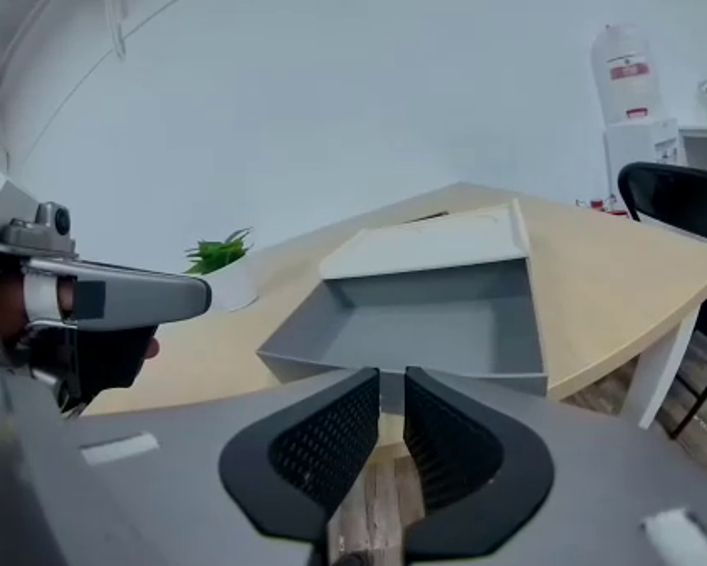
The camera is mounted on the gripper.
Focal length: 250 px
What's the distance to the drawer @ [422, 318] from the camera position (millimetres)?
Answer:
~266 millimetres.
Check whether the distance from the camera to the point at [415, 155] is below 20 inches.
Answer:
No.
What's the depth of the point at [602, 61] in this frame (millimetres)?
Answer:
~553 millimetres.
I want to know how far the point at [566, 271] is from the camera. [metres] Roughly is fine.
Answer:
~0.23 metres.
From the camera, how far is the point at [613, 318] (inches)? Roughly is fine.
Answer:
~6 inches.
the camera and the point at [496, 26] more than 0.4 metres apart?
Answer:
Yes.
